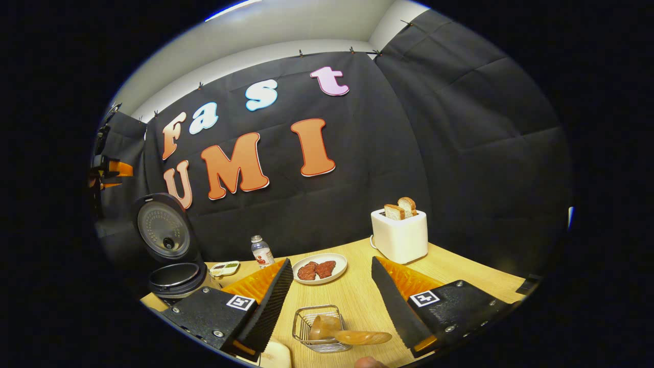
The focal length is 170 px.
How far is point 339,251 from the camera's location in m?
0.647

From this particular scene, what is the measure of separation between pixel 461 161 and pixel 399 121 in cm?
40.4

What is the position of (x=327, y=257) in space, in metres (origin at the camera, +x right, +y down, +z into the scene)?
(-0.006, 0.298, 0.563)

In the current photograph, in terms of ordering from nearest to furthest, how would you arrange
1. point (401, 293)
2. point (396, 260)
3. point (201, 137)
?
point (401, 293), point (396, 260), point (201, 137)

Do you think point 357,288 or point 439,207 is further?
point 439,207

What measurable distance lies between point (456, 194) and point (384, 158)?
0.403m

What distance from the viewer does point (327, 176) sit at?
2.422 feet

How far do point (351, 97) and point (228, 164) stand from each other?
0.734 meters

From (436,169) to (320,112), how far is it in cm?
65.0

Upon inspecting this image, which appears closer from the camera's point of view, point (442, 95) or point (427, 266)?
point (427, 266)

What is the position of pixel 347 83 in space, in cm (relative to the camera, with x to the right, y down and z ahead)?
(10.3, -66.4, 75.0)

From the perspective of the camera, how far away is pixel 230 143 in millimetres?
671

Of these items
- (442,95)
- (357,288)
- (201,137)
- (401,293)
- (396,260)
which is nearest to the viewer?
(401,293)

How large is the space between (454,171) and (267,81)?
1092 mm

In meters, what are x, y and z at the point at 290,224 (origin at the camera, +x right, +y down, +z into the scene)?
(-0.179, 0.197, 0.722)

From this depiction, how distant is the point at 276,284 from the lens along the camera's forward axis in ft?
0.309

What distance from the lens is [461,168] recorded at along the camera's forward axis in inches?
21.42

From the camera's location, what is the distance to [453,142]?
55.3 centimetres

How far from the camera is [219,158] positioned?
26.09 inches

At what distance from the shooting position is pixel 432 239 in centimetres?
72.6

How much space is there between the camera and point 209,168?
658 millimetres

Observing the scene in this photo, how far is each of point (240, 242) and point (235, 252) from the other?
9.2 centimetres

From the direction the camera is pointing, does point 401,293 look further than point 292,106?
No
